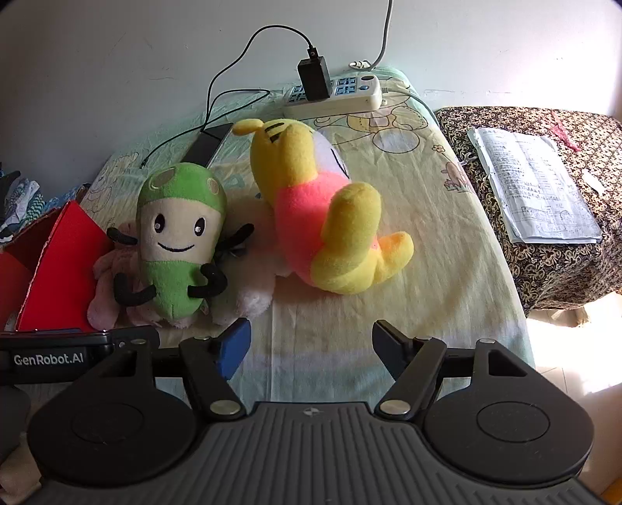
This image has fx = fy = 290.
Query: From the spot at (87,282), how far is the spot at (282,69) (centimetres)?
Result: 55.4 centimeters.
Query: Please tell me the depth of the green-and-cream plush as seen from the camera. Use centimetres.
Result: 20.3 centimeters.
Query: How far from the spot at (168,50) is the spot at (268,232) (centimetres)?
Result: 56.0 centimeters.
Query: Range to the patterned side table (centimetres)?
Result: 34.4 centimeters.
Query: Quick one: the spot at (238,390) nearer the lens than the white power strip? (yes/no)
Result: Yes.
